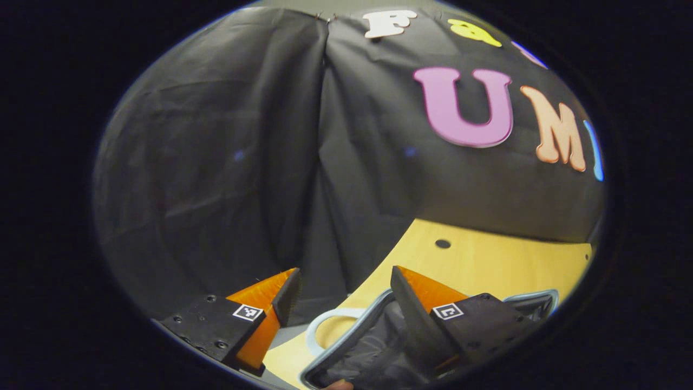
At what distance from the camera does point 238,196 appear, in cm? It's 51.4 centimetres away.
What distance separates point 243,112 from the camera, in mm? Estimated at 444 millimetres.
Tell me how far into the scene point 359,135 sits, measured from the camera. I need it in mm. That's 606 millimetres.
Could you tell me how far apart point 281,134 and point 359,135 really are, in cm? Close to 29.1 centimetres.
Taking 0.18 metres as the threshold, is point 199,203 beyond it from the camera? yes
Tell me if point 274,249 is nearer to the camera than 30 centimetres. no
